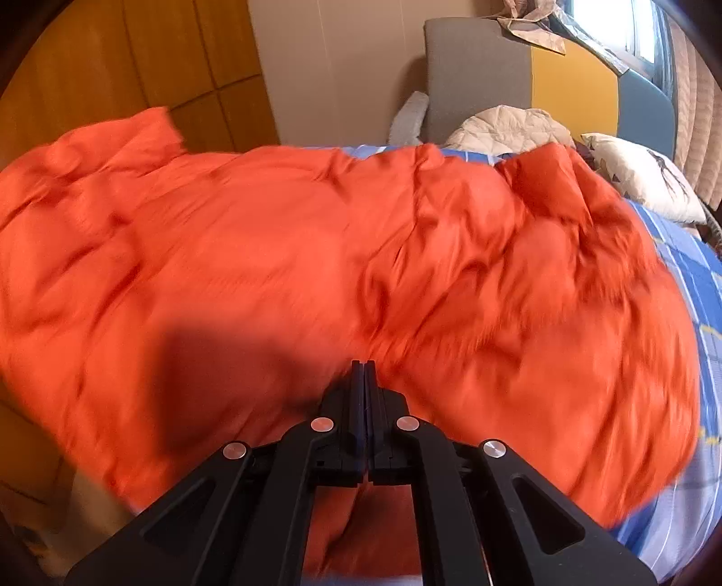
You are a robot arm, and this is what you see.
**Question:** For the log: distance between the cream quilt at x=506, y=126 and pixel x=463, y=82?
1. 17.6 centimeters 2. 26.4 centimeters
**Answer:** 2. 26.4 centimeters

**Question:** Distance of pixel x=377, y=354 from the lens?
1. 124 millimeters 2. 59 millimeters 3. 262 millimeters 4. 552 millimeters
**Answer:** 1. 124 millimeters

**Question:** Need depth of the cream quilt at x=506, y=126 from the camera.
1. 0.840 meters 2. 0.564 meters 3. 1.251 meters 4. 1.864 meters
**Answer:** 2. 0.564 meters

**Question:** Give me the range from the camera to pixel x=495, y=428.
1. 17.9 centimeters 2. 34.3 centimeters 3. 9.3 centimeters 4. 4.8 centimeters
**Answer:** 3. 9.3 centimeters

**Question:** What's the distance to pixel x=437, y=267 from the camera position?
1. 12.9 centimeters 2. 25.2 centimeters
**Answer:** 1. 12.9 centimeters

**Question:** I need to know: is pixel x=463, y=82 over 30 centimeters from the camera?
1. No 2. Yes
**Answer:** 2. Yes

